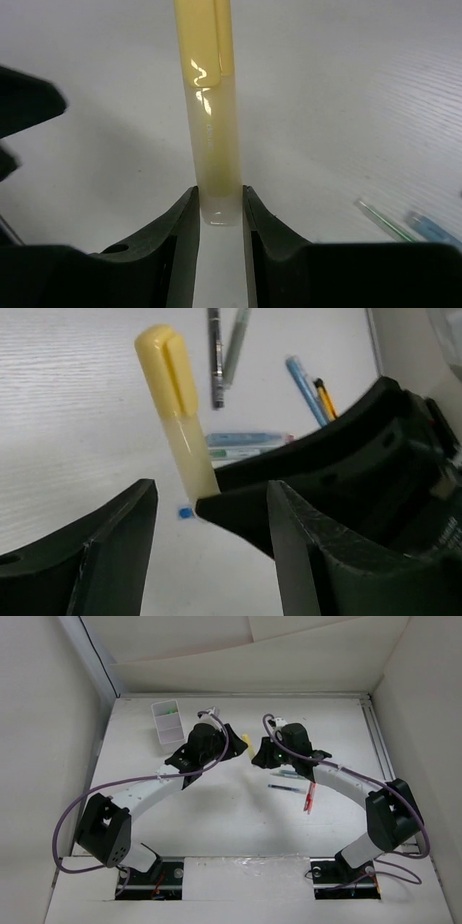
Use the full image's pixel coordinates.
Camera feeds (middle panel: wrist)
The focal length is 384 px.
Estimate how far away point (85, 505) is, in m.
0.298
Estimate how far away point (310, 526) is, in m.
0.094
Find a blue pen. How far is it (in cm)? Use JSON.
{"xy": [304, 388], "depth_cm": 48.8}
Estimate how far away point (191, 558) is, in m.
0.356
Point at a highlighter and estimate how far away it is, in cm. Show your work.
Location: (172, 397)
Opposite edges: (153, 326), (208, 496)
Span in the image = √((208 − 153)² + (496 − 326)²) = 179 px
Physical span ≈ 9.8 cm
Depth = focal length × physical span ÷ span in the image = 384 × 9.8 ÷ 179 = 21.0 cm
